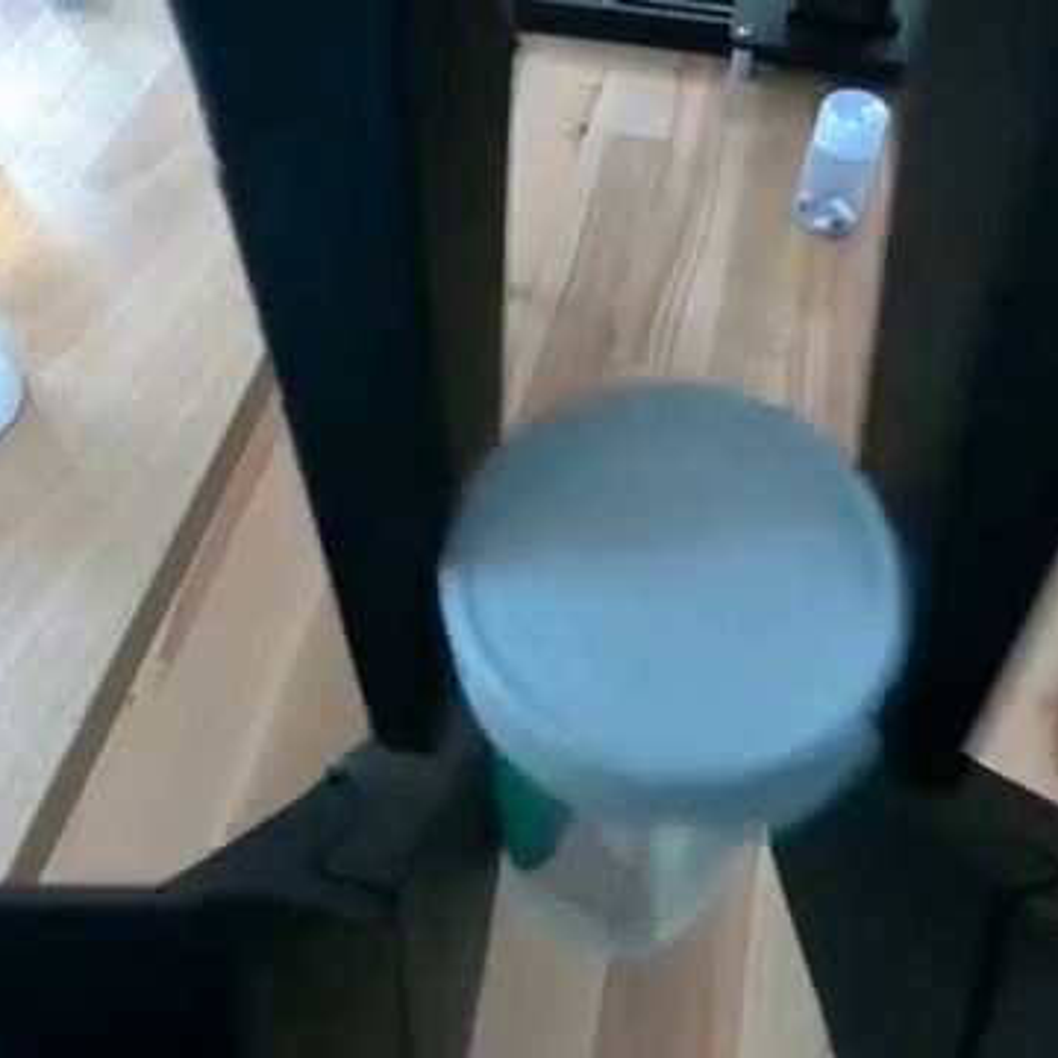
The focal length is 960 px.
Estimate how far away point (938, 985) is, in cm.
6.6
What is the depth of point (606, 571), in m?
0.069
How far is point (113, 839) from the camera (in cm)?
32.7
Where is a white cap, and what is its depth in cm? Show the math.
Position in the image: (677, 601)
Opposite edges: (442, 602), (906, 602)
Size in pixels = 906 − 442 = 464 px
True size ≈ 3.3 cm
Distance from the camera = focal length × true size ÷ size in pixels = 960 × 3.3 ÷ 464 = 6.8 cm
